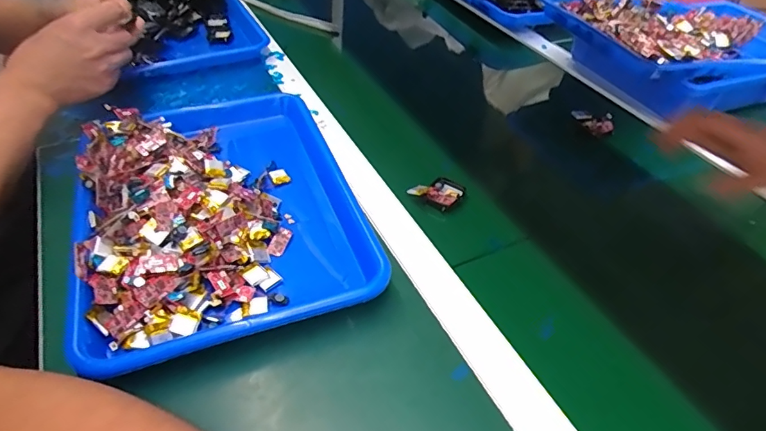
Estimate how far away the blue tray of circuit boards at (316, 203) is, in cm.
48.9
